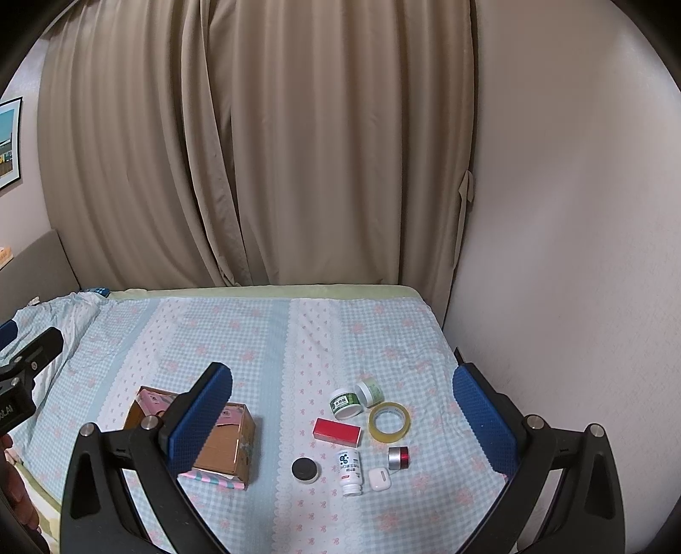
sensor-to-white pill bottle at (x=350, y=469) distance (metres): 0.442
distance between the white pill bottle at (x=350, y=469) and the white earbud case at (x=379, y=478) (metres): 0.072
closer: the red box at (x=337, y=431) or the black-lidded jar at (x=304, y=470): black-lidded jar
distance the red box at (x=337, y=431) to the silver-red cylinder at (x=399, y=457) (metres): 0.150
